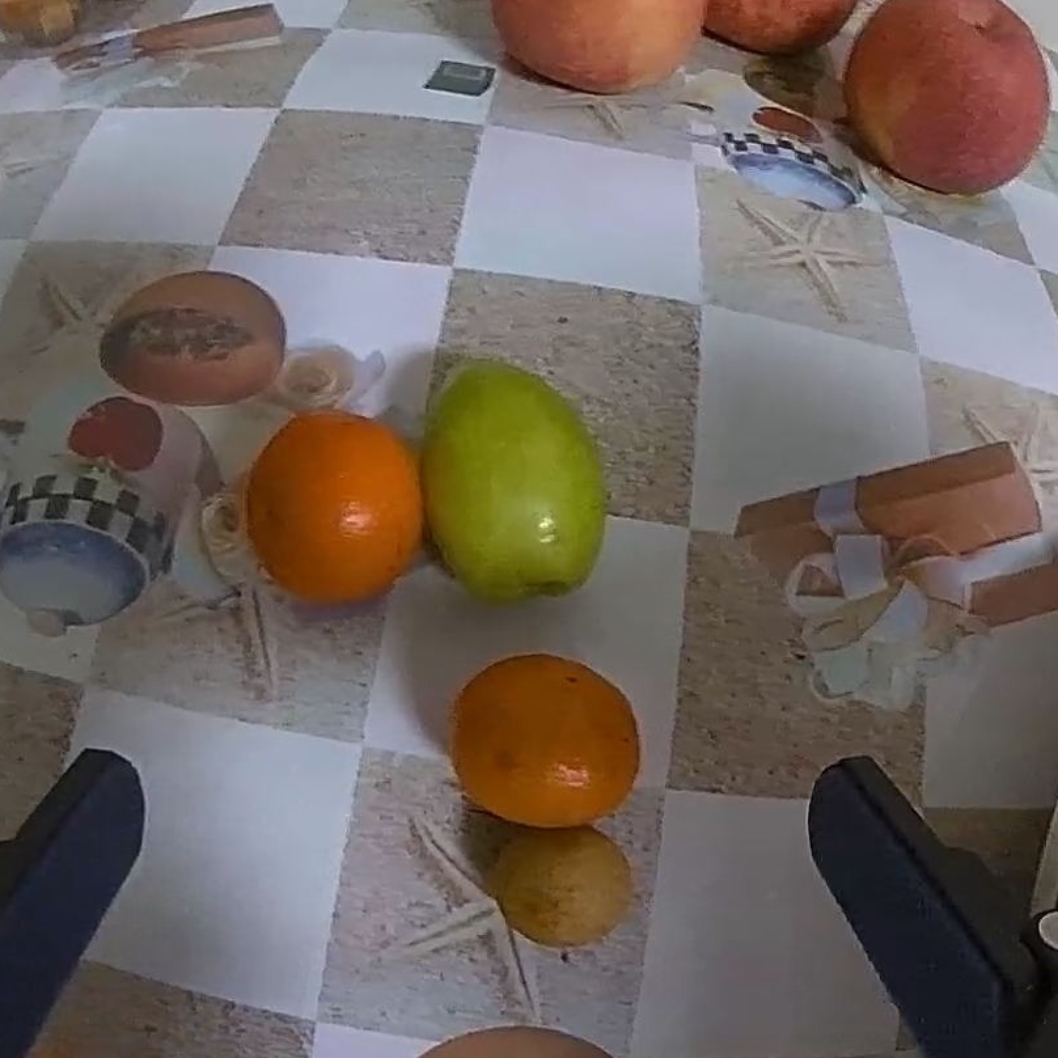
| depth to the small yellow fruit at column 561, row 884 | 5.4 inches. |
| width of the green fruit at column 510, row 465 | 1.4 inches. |
